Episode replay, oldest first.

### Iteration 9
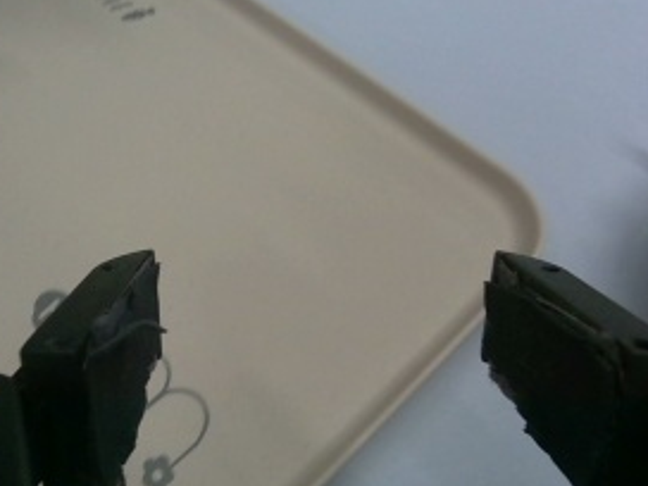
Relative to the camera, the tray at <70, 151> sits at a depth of 247 millimeters.
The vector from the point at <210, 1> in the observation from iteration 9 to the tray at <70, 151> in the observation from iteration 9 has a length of 128 millimeters.
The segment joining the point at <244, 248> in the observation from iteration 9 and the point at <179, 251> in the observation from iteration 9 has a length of 28 millimeters.

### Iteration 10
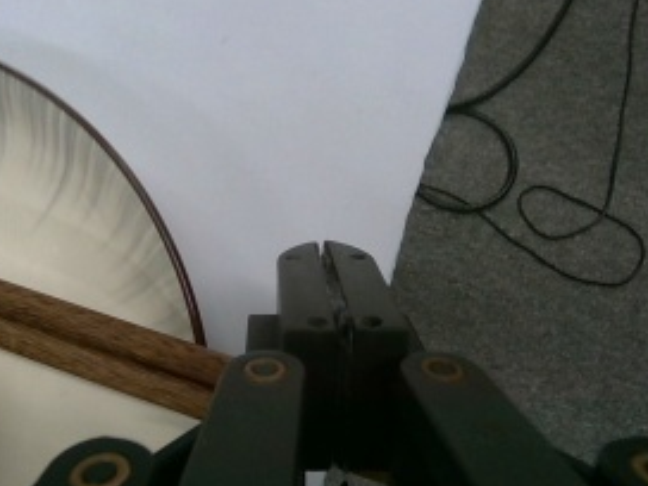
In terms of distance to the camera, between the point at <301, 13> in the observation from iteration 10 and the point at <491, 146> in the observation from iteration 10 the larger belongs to the point at <491, 146> in the observation from iteration 10.

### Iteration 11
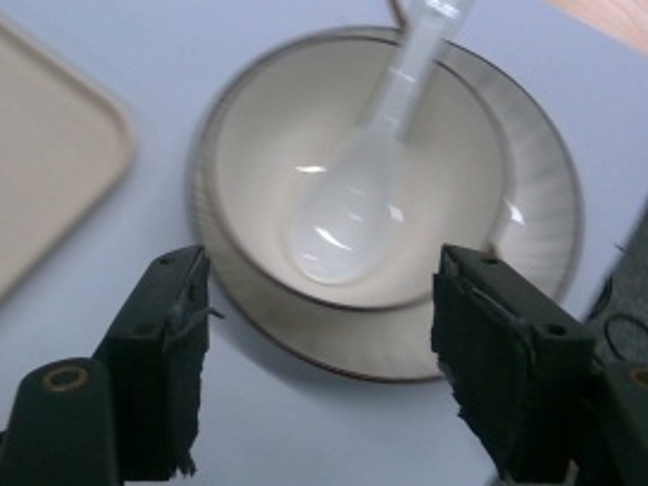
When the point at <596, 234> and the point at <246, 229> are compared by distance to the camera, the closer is the point at <246, 229>.
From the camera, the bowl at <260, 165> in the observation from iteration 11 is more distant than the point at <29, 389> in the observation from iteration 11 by 164 millimeters.
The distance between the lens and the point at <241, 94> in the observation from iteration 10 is 154 millimeters.
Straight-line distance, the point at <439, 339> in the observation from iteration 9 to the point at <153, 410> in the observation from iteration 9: 112 millimeters.
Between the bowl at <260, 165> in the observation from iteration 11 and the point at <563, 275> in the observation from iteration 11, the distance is 143 millimeters.
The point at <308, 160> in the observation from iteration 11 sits 239 millimeters from the camera.
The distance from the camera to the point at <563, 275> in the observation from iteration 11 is 241 millimeters.
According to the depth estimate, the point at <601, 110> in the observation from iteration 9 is 278 millimeters from the camera.
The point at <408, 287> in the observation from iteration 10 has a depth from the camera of 798 millimeters.
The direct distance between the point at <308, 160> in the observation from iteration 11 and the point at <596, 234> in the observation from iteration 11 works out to 161 millimeters.
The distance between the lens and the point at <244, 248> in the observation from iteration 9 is 222 millimeters.
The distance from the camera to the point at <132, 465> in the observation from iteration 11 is 71 millimeters.
